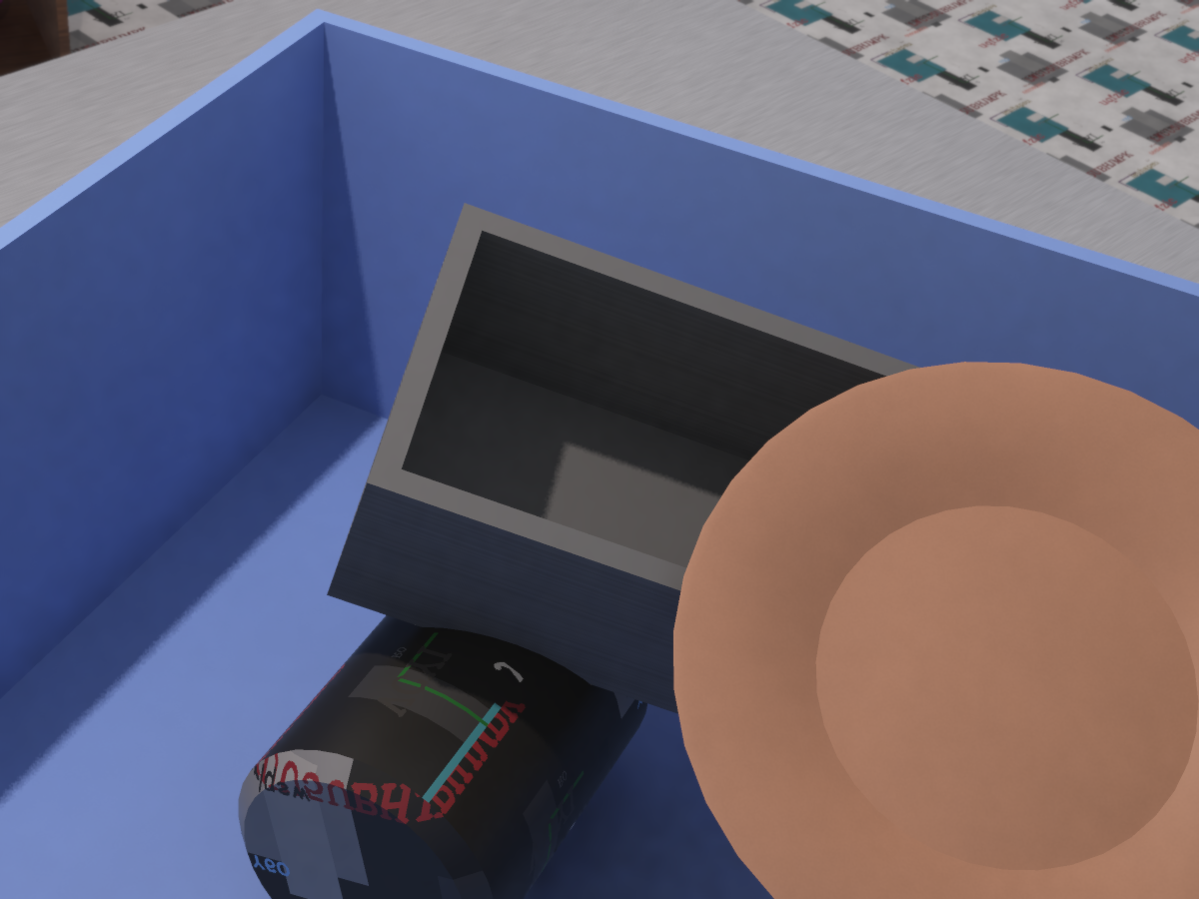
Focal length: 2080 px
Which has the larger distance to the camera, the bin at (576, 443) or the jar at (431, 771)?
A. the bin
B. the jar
A.
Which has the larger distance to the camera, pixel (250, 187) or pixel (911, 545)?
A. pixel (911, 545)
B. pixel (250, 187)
B.
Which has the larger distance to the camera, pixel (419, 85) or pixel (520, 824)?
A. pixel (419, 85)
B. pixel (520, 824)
A.
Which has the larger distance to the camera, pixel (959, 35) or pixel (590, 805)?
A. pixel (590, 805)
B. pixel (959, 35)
B.
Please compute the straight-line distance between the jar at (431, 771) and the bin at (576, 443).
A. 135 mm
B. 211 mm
A.
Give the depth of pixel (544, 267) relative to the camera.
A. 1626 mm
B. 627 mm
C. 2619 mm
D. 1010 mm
B.
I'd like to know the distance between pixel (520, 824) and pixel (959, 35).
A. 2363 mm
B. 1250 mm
A.
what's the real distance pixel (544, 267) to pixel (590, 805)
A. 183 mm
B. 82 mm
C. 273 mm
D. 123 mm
A.
